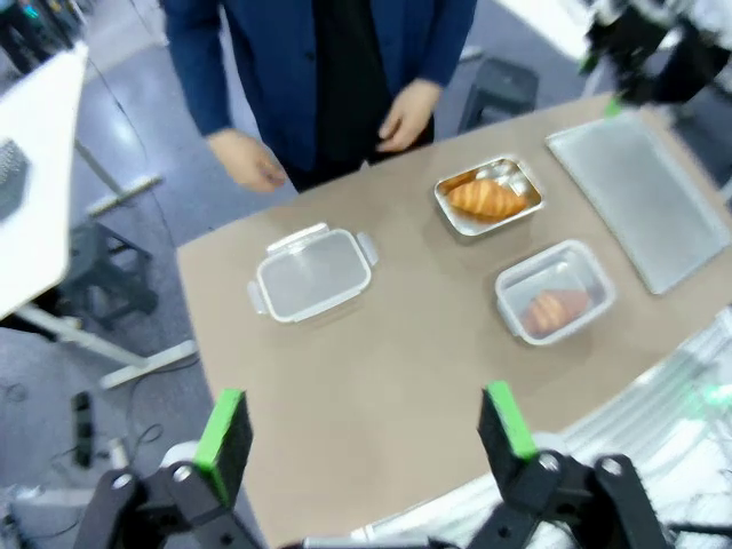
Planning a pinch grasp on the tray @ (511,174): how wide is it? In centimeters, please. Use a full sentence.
To fit around the tray @ (511,174), the fingers should spread 12.2 cm.

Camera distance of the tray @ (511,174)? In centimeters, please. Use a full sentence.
In camera coordinates, the tray @ (511,174) has a depth of 75.2 cm.

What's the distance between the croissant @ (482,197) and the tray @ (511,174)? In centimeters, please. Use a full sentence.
Taking depth into account, the croissant @ (482,197) and the tray @ (511,174) are 9.9 cm apart.

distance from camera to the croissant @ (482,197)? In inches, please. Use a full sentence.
The camera is separated from the croissant @ (482,197) by 28.2 in.

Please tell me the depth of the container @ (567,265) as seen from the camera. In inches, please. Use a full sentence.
The container @ (567,265) has a depth from the camera of 27.0 in.

